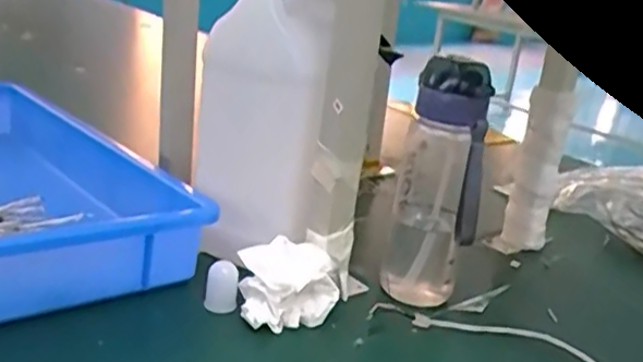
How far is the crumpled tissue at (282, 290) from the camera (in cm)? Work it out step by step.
Endpoints: (238, 286), (338, 287)
Physical size ≈ 9.1 cm
Apparent size = √((338 - 238)² + (287 - 286)²) = 100 px
Focal length ≈ 680 px
Distance = focal length · physical size / apparent size = 680 · 9.1 / 100 = 61.9 cm
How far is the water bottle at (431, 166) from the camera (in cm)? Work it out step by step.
Endpoints: (462, 56), (418, 306)
Physical size ≈ 24.9 cm
Apparent size = √((462 - 418)² + (306 - 56)²) = 254 px
Distance = focal length · physical size / apparent size = 680 · 24.9 / 254 = 66.7 cm
